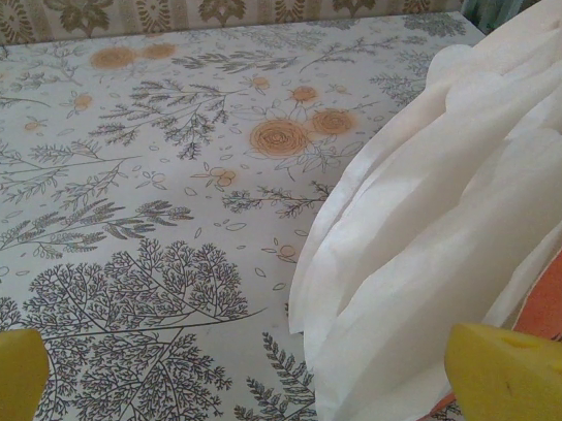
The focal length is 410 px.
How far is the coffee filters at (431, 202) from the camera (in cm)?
12.3
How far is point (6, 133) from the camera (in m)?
0.287
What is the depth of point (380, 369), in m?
0.128
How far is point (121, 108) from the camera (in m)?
0.304
